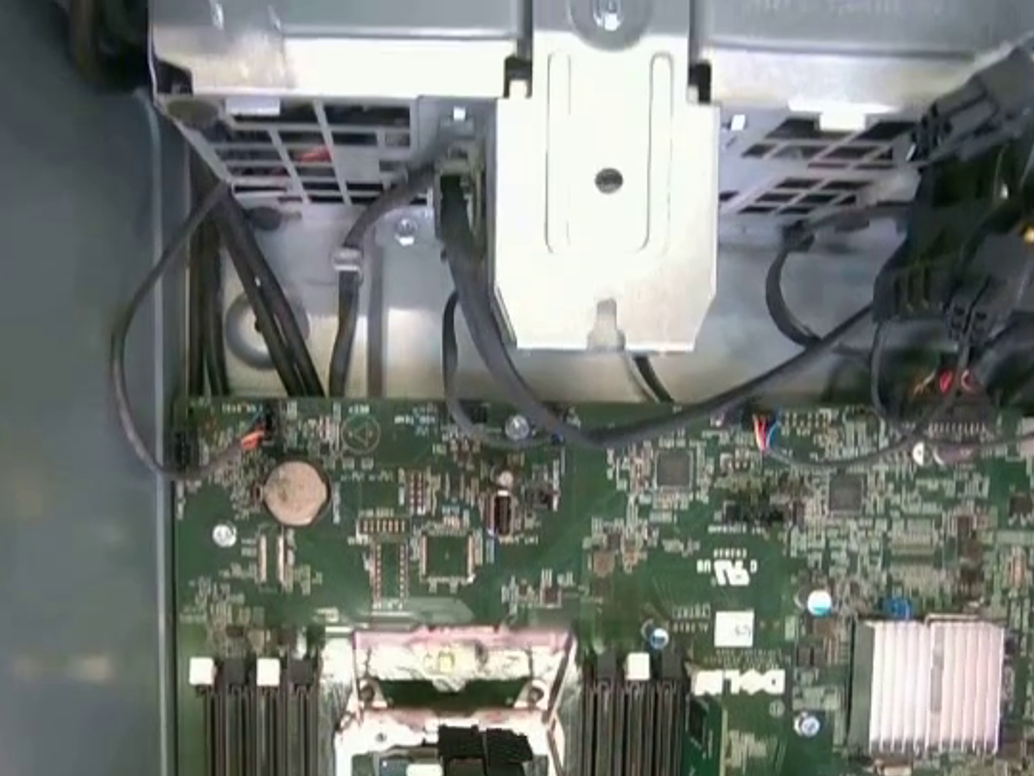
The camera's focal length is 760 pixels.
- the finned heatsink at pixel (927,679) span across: 5 cm
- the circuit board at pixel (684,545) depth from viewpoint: 25 cm
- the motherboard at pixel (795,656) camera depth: 26 cm
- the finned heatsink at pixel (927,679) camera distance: 25 cm
